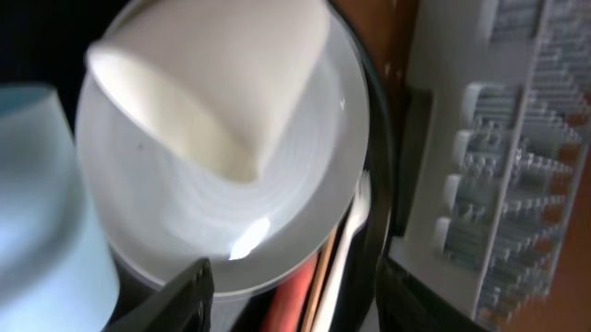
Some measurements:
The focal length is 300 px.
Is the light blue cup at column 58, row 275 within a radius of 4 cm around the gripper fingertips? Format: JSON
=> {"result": false}
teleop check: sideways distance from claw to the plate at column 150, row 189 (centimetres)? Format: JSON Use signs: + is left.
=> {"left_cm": 7.5}
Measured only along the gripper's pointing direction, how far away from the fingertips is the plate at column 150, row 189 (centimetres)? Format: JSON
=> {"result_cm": 6.4}
